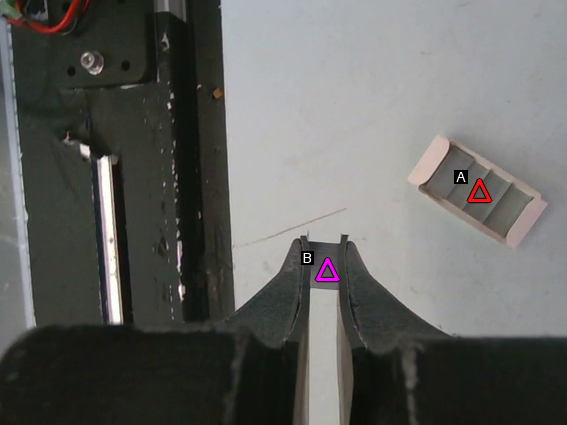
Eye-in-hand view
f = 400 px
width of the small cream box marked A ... 3.3 centimeters
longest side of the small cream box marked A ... 6.5 centimeters
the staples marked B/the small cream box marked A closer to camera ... the staples
